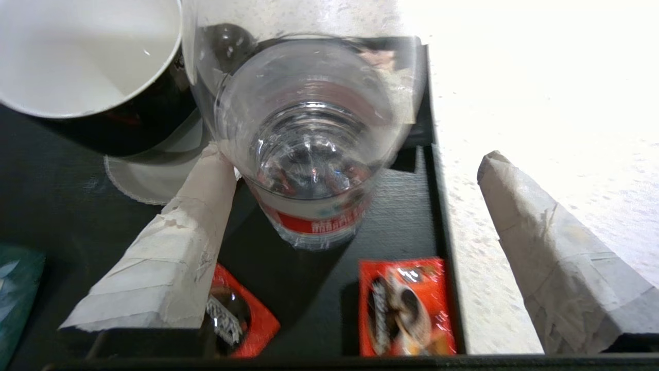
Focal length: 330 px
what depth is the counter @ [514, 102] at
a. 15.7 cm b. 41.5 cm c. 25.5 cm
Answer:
c
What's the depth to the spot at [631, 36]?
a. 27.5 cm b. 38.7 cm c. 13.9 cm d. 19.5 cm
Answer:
a
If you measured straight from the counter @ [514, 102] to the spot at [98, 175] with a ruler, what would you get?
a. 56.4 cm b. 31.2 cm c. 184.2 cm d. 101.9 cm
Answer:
b
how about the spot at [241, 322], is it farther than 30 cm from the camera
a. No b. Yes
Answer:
a
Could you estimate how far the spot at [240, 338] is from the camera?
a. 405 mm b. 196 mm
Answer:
b
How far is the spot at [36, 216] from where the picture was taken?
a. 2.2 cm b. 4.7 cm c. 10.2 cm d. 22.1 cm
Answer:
d
